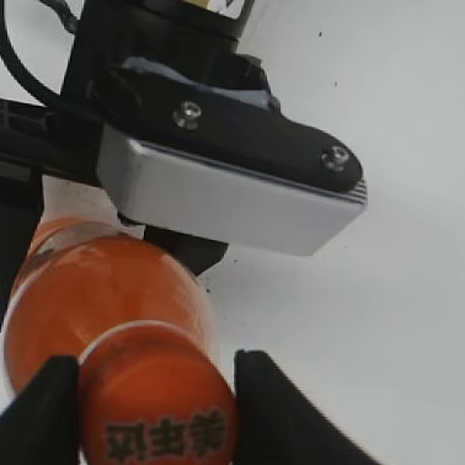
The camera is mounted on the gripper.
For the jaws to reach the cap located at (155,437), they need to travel 0.0 inches left, 0.2 inches down and 0.2 inches back.
